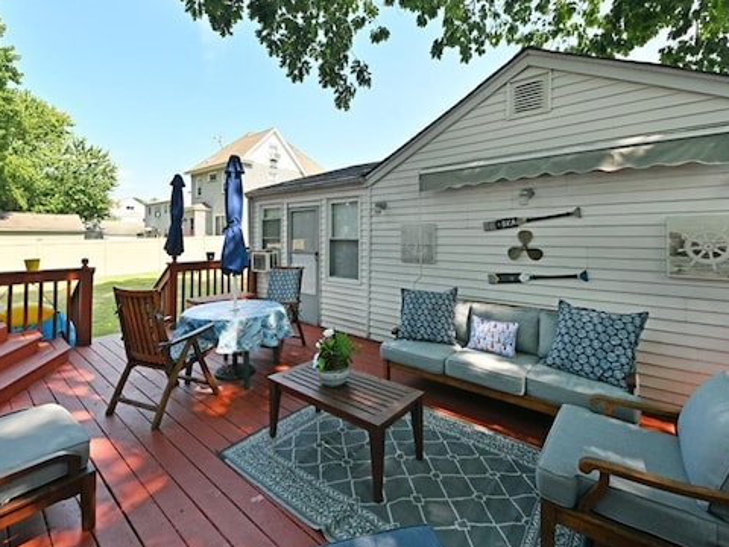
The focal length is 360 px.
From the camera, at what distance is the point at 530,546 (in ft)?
6.81

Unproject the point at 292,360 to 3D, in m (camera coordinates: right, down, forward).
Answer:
(-1.01, 1.22, 5.06)

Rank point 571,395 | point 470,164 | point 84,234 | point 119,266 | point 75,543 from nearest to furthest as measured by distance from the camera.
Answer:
point 75,543, point 571,395, point 470,164, point 119,266, point 84,234

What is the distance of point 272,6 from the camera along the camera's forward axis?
388 cm

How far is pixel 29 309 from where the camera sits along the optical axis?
5448mm

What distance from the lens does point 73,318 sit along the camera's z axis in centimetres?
544

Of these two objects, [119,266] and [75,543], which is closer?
[75,543]

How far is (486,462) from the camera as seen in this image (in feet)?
9.39

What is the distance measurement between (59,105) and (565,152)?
92.3ft

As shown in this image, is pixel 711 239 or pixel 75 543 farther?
pixel 711 239

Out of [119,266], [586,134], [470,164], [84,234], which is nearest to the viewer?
[586,134]

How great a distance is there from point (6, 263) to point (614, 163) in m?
19.0

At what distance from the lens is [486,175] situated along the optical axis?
4757 mm

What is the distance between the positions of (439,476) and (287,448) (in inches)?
47.8

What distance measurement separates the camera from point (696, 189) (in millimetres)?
3681

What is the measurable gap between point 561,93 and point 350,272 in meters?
4.11

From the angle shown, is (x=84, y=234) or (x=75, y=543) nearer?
(x=75, y=543)

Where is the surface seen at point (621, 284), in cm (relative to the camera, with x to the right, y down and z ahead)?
(284, 12, 410)

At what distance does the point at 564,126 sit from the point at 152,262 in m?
17.9

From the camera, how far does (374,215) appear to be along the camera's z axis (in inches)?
248

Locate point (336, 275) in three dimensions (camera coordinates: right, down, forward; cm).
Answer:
(-55, 4, 695)

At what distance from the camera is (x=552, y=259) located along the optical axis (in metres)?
4.53

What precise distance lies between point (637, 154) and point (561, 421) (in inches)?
115
